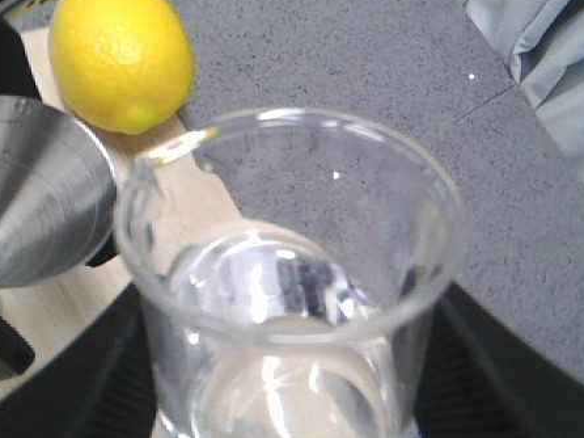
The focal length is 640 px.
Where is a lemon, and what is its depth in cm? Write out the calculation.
Location: (119, 50)
Edge pixels: (54, 74), (184, 30)
Apparent size = sqrt((184 - 54)^2 + (74 - 30)^2) = 137 px
True size: about 6.2 cm
Depth = focal length * true size / apparent size = 640 * 6.2 / 137 = 29.0 cm
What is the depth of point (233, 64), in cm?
41.5
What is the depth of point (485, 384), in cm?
7.7
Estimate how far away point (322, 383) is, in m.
0.13
